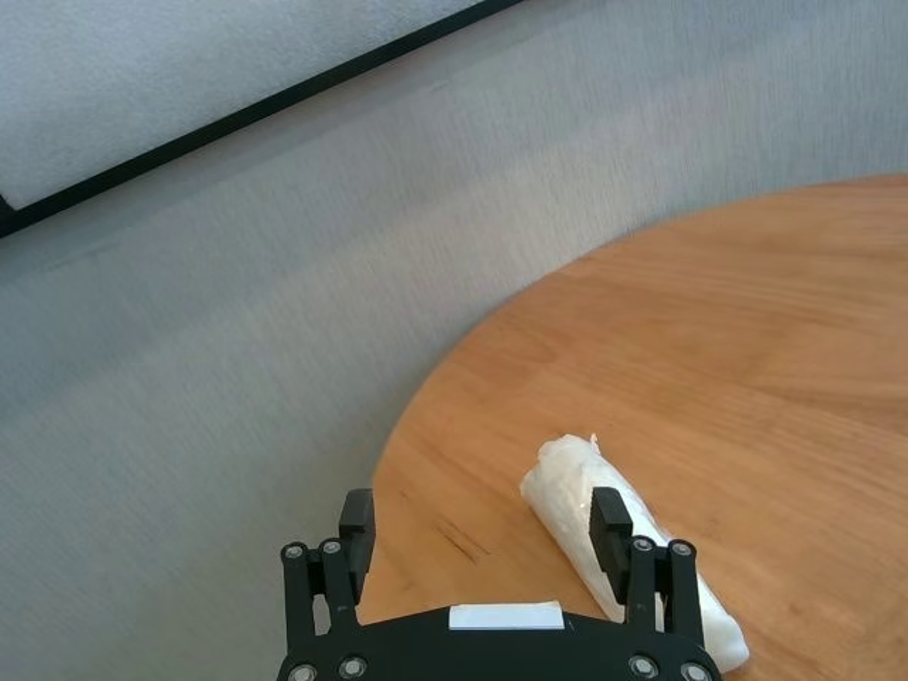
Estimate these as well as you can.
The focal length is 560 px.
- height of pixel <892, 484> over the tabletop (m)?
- 0.000 m.
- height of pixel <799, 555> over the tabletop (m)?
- 0.000 m.
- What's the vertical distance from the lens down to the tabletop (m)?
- 0.255 m.
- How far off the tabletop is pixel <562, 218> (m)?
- 0.048 m.
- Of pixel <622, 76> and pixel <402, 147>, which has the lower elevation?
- Pixel <622, 76>.
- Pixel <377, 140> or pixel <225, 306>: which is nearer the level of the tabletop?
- Pixel <225, 306>.
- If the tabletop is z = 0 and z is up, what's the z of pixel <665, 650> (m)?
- 0.151 m.
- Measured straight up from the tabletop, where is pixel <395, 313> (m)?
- 0.042 m.
